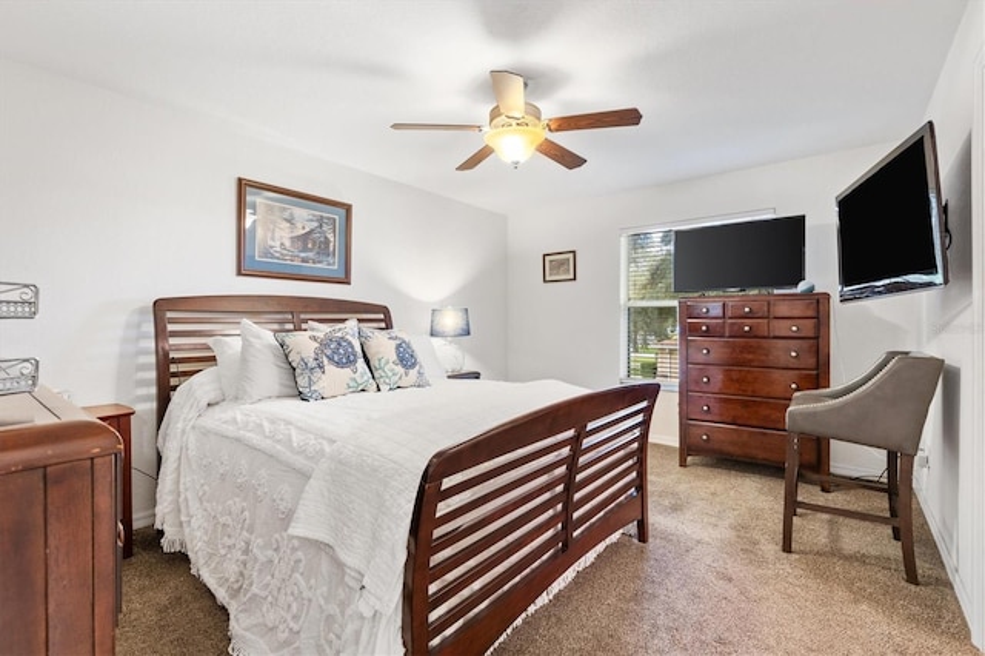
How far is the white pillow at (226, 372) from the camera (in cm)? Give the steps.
Edges: (225, 336), (226, 401)
Physical size ≈ 34.7 cm
Size in pixels = √((226 − 225)² + (401 − 336)²) = 65 px
Focal length ≈ 470 px
Depth = focal length × physical size ÷ size in pixels = 470 × 34.7 ÷ 65 = 250.9 cm
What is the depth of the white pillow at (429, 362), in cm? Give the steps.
Edges: (413, 334), (436, 383)
Physical size ≈ 38.6 cm
Size in pixels = √((436 − 413)² + (383 − 334)²) = 54 px
Depth = focal length × physical size ÷ size in pixels = 470 × 38.6 ÷ 54 = 336.0 cm
